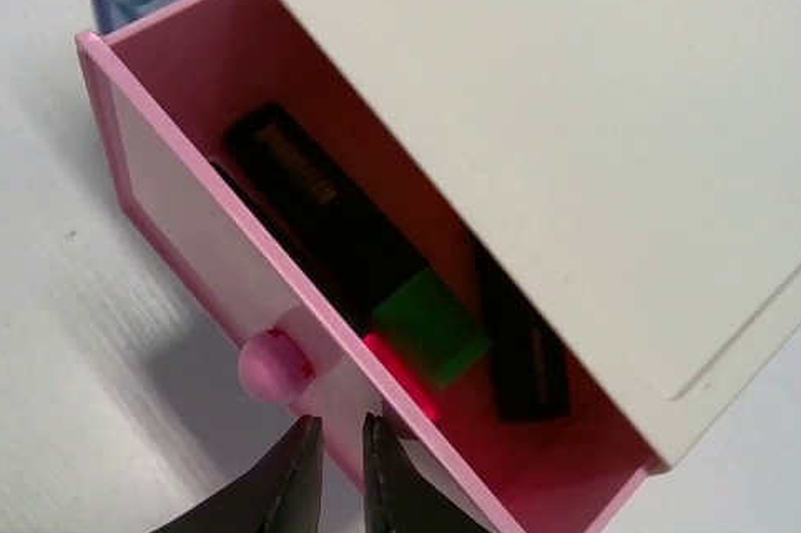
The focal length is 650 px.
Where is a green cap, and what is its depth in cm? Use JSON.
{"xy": [422, 321], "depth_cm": 20.3}
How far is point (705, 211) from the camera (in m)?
0.16
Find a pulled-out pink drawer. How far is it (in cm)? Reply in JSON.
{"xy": [171, 80], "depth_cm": 16.2}
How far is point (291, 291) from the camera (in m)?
0.14
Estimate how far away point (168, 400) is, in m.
0.27
